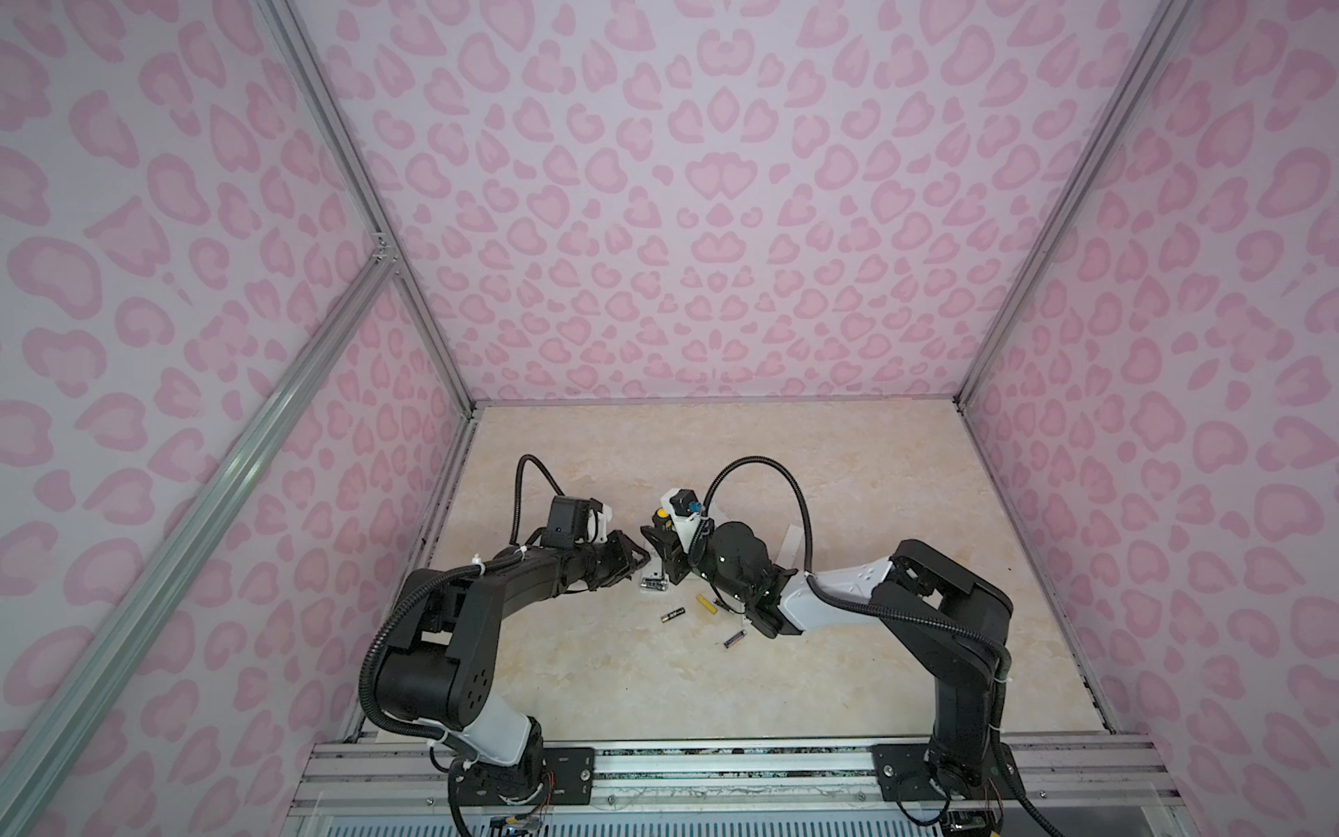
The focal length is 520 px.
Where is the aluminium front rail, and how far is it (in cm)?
(681, 780), 75.9 cm
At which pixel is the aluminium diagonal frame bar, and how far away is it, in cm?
(160, 575), 52.5 cm
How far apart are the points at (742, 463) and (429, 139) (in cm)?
71.2
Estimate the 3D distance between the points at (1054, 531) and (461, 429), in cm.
127.2
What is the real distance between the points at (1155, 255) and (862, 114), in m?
0.484
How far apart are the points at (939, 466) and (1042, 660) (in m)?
0.406
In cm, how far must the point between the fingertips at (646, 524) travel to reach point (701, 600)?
17.9
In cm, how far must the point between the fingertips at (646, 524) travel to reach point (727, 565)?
20.2
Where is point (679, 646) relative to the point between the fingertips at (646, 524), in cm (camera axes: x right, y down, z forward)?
5.4, 20.6, 1.4
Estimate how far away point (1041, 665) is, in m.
0.858
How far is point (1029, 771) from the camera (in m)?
0.764
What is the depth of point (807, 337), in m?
1.133
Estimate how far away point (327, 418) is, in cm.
81.4
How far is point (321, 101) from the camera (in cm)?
75.6
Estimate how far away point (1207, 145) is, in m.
0.693
